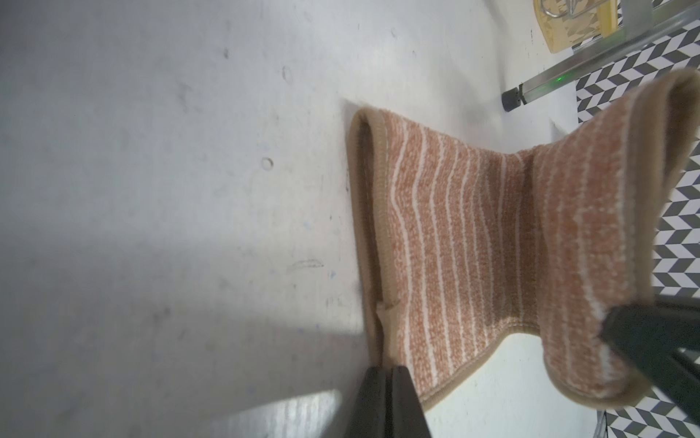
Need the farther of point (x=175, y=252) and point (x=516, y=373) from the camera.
point (x=516, y=373)
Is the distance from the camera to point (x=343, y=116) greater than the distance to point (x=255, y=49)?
Yes.
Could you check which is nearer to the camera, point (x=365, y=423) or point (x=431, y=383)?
point (x=365, y=423)
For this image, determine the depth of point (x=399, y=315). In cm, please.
9.7
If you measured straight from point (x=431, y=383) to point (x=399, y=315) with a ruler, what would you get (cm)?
3.6
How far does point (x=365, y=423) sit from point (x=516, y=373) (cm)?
20.0
